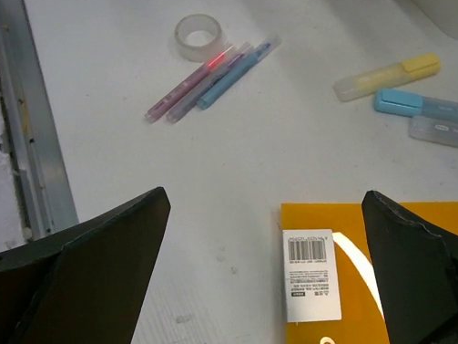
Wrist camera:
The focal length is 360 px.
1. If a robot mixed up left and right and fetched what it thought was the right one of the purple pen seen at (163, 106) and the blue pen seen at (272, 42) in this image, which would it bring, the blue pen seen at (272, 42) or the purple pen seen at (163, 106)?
The purple pen.
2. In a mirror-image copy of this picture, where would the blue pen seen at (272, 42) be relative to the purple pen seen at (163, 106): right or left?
Left.
